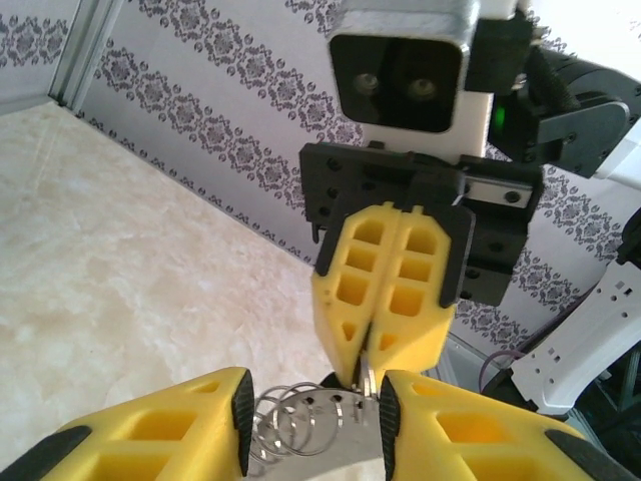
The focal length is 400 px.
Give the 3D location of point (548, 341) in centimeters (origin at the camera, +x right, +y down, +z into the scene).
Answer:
(28.1, 11.6, 46.7)

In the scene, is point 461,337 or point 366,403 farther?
point 461,337

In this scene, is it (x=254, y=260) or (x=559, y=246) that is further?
(x=559, y=246)

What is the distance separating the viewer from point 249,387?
0.089 meters

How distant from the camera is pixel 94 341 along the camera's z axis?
346 millimetres

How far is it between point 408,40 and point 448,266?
7.3 cm

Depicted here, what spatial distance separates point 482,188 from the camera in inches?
6.48

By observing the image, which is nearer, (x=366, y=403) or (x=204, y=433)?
(x=204, y=433)

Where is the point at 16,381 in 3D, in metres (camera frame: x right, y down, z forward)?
(-0.219, 0.101, 0.287)

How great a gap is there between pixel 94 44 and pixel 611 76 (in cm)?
68.2

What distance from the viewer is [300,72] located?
2.061 ft

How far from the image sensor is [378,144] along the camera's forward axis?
18.0 centimetres

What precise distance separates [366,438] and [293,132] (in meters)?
0.601

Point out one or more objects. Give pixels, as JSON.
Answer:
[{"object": "keyring", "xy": [301, 426]}]

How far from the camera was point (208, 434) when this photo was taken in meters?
0.063

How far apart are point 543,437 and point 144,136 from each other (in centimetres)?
74.3

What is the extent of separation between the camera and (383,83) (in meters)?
0.130

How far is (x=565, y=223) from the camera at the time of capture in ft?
2.384
